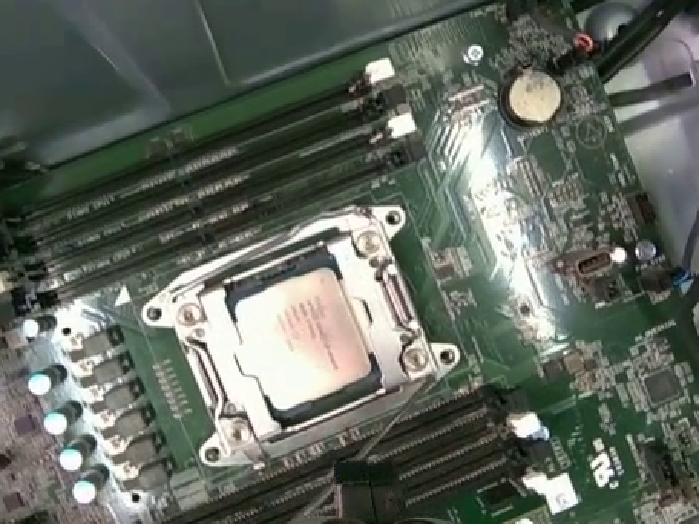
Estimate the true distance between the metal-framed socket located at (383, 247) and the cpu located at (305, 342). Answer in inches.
I'd say 1.8 inches.
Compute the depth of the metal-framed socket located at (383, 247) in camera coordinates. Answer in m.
The metal-framed socket located at (383, 247) sits about 0.224 meters away.
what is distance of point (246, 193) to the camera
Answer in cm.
Approximately 22.1 centimeters.
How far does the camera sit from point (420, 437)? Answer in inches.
Point (420, 437) sits about 9.0 inches away.
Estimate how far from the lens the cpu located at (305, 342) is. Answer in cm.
The cpu located at (305, 342) sits about 21.8 centimeters away.
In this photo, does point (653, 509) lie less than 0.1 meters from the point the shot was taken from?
no
